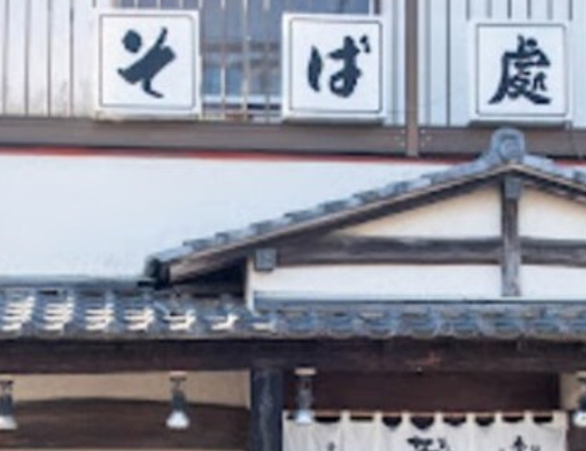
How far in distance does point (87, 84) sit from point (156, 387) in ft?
9.28

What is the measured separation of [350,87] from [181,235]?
187 cm

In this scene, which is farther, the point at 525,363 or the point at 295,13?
the point at 295,13

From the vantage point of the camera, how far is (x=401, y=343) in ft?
32.1

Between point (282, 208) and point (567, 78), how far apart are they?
2721 mm

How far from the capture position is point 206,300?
1024cm

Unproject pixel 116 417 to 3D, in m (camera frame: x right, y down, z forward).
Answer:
(-1.35, 1.48, 10.41)

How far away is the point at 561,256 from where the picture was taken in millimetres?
10503

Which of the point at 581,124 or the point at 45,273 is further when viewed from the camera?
the point at 581,124

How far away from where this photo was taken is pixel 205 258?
9.98 m

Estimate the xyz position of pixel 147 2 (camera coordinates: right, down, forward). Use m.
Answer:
(-1.33, -2.03, 12.51)

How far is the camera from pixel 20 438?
1025cm

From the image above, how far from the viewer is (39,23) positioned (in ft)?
38.7

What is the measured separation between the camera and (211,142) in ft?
37.2

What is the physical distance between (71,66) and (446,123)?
137 inches

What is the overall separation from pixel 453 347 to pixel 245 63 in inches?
136

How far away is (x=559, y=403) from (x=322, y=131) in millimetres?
2923

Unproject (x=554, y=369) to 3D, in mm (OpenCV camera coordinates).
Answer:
(1885, 1046, 10066)

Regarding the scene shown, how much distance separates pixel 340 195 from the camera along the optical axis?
11460 mm

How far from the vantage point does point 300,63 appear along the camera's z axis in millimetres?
11479

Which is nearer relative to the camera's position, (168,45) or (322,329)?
(322,329)
